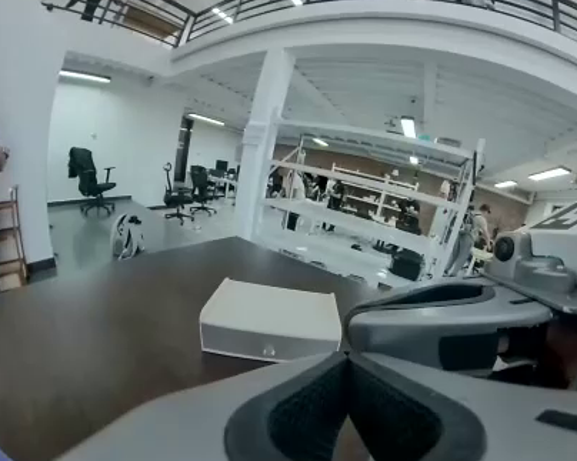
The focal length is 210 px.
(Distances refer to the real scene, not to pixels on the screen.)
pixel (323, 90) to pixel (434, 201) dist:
319 centimetres
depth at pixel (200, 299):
53 centimetres
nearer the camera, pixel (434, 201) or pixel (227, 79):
pixel (434, 201)
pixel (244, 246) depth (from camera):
95 centimetres
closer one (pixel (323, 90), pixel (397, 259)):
pixel (397, 259)
